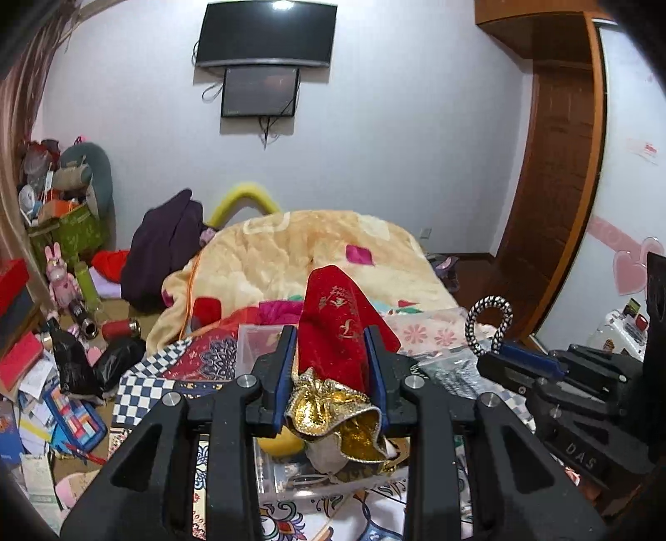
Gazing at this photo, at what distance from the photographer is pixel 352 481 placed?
0.547ft

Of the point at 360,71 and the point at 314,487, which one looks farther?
the point at 360,71

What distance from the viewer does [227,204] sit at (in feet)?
4.496

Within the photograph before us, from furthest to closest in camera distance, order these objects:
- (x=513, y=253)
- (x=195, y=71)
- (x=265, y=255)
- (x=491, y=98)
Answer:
(x=513, y=253), (x=491, y=98), (x=195, y=71), (x=265, y=255)

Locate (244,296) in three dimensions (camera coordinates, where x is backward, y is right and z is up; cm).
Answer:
(-58.4, -21.3, -6.7)

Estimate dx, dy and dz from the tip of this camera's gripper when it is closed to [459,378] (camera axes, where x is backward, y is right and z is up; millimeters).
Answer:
(-77, 121, -70)

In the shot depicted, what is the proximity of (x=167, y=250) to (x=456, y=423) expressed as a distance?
2.575 feet

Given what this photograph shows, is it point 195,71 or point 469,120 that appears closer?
point 195,71

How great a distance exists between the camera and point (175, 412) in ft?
0.192

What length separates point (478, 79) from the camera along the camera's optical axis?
127.8cm

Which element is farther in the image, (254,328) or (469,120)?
(469,120)

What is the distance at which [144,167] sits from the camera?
3.672 ft

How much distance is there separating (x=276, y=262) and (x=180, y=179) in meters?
1.045

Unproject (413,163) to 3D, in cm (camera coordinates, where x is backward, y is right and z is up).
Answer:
(-155.0, 53.4, 70.4)

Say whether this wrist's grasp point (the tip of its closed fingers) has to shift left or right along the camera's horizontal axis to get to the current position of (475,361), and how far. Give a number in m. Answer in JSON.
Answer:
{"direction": "right", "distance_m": 0.139}

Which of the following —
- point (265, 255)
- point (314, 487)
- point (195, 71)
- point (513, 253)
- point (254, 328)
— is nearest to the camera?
point (314, 487)

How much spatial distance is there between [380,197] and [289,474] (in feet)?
5.358

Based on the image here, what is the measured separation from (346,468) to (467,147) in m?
2.014

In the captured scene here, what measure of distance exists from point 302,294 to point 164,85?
143.3 cm

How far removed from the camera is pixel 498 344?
0.471ft

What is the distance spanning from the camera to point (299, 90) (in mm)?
1162

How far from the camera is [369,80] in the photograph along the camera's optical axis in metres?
1.199

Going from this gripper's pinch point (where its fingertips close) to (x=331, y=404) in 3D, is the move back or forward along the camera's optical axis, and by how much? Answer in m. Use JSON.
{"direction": "back", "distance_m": 0.050}

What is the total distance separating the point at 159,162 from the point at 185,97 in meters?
0.407

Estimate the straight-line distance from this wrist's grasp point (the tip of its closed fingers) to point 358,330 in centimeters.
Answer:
2.1

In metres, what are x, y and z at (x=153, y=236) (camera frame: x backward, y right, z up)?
(-0.653, -0.564, 0.102)

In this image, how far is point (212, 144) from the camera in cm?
119.6
